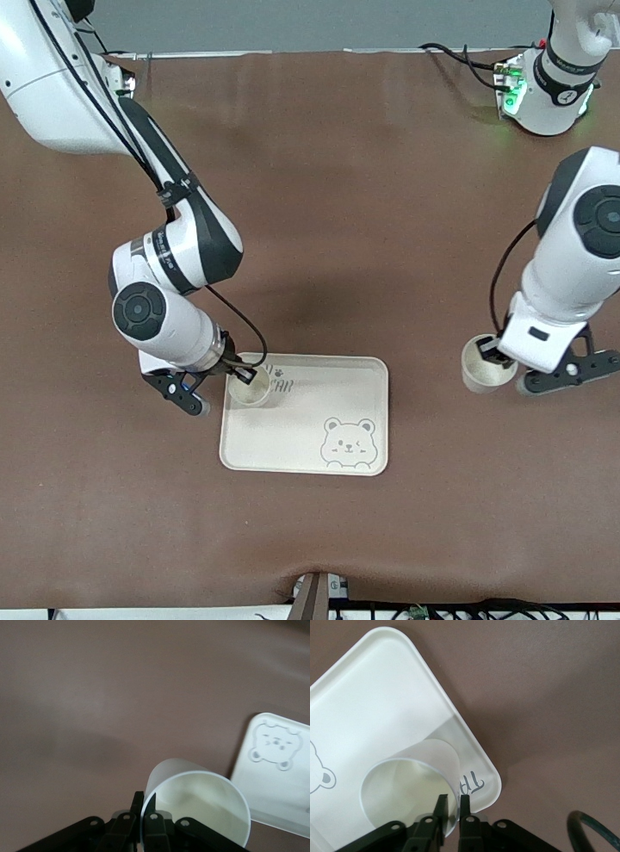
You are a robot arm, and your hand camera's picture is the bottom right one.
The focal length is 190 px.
The distance between the lens and the spot at x=363, y=681 is 20.3 cm.
The distance between the lens and the spot at x=341, y=781 is 24.3 cm.
The distance between the lens and the spot at x=582, y=650 is 17.2 cm.
